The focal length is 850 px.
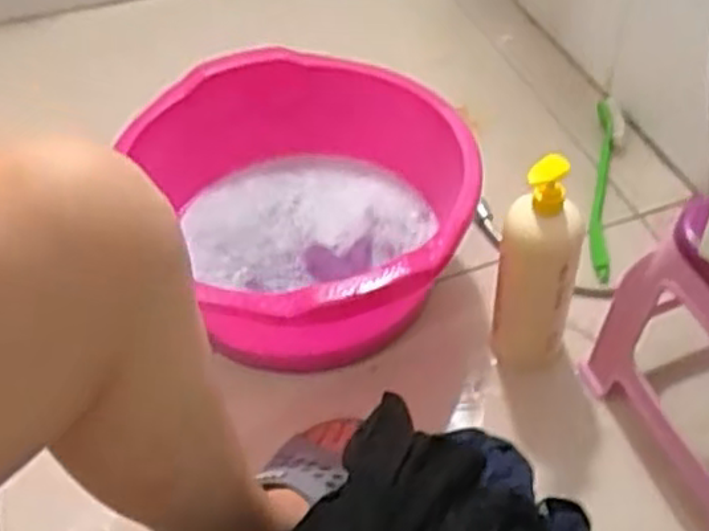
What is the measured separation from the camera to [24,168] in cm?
45.0

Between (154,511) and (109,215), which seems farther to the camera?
(154,511)

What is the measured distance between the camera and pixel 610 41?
1226mm

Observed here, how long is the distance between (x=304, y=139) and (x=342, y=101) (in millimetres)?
88

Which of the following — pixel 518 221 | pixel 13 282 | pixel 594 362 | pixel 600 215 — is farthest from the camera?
pixel 600 215

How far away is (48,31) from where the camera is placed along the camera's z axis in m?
1.455

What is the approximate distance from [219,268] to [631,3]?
0.684m

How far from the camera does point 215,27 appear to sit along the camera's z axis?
1459 millimetres

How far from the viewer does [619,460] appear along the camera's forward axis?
881 millimetres

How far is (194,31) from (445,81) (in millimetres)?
431

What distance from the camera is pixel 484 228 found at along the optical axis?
1104mm

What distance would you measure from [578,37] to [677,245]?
2.089 feet

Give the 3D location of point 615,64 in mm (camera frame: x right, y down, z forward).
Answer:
(398, -307, 1242)

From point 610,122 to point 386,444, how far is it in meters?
0.711

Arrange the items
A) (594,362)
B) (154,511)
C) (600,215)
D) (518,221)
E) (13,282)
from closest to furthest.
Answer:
(13,282)
(154,511)
(518,221)
(594,362)
(600,215)

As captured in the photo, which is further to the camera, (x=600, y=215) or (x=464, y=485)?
(x=600, y=215)

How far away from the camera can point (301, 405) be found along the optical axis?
97.4 centimetres

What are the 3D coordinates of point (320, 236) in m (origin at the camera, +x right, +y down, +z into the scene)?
(-0.038, -0.037, 1.049)

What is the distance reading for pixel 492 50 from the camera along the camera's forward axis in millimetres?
1442

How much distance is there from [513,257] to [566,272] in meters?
0.055

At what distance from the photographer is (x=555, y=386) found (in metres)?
0.945

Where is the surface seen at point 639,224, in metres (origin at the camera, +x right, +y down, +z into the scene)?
(0.390, -0.056, 1.121)

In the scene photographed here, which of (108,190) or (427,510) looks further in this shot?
(427,510)
